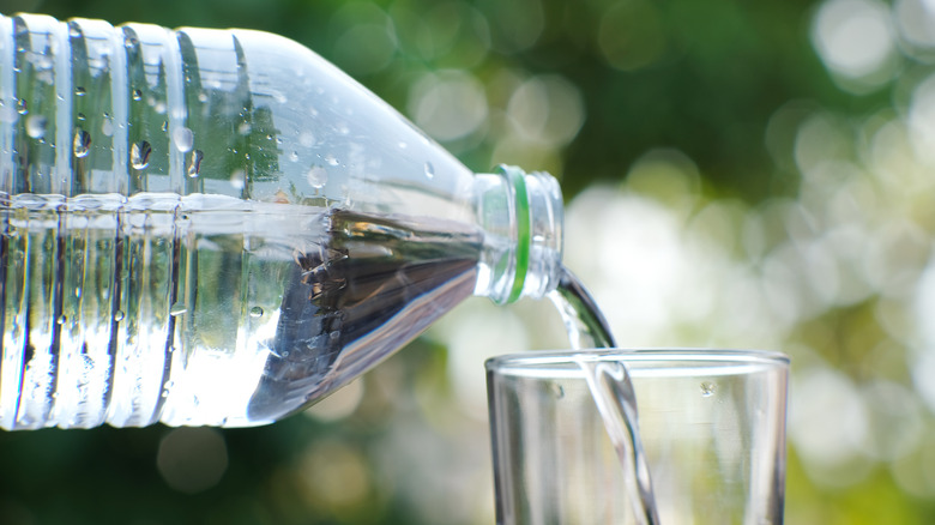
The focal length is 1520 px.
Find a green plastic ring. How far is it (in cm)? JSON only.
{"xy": [520, 229], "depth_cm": 34.5}
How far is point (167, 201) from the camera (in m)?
0.341
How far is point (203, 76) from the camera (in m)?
0.347
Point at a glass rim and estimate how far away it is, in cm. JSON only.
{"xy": [633, 357], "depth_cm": 30.1}
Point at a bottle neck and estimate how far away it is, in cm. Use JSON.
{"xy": [518, 234], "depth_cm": 34.5}
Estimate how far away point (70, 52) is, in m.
0.346
